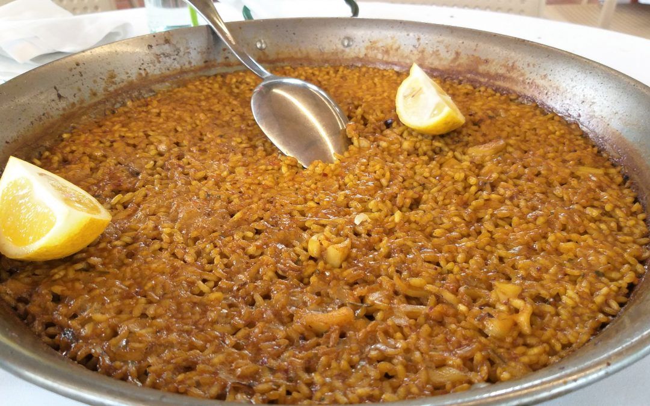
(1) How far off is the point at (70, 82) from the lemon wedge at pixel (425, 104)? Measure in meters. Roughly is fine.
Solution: Straight line: 0.28 m.
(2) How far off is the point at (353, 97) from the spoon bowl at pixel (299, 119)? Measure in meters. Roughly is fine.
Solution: Straight line: 0.06 m.
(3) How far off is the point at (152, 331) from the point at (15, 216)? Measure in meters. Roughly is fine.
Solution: Straight line: 0.11 m.
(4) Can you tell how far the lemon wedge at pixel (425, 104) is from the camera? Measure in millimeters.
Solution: It's 526 mm away.
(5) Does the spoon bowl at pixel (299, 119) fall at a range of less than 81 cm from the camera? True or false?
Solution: true
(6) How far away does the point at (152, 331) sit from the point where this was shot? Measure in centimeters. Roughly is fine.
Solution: Estimated at 38 cm.
